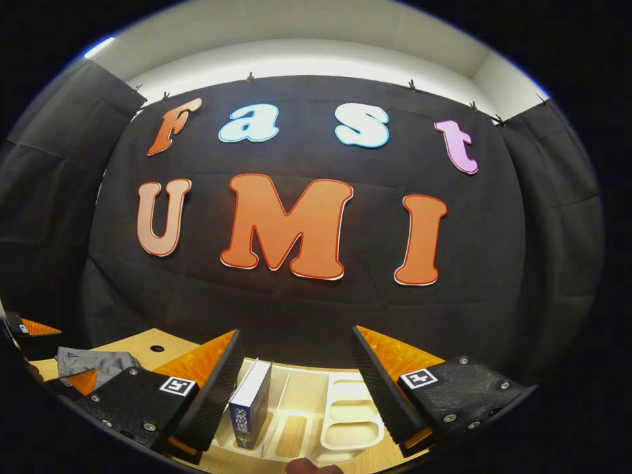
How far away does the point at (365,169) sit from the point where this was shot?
569 millimetres
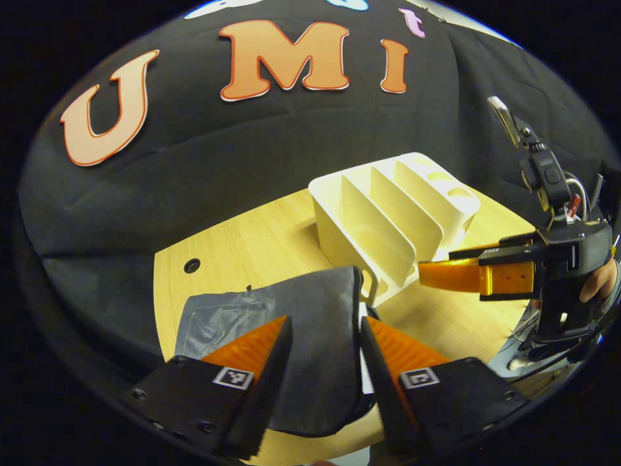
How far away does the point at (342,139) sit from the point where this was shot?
610 millimetres
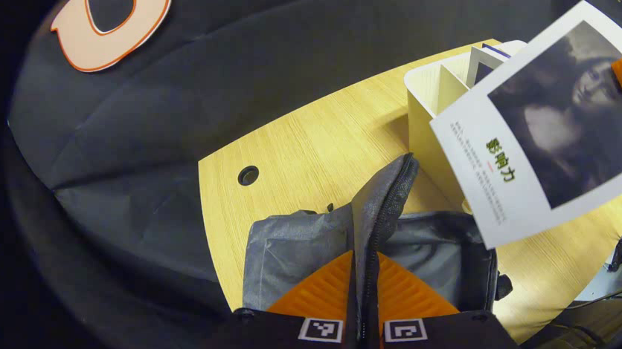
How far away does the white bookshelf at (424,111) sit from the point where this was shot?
289 millimetres
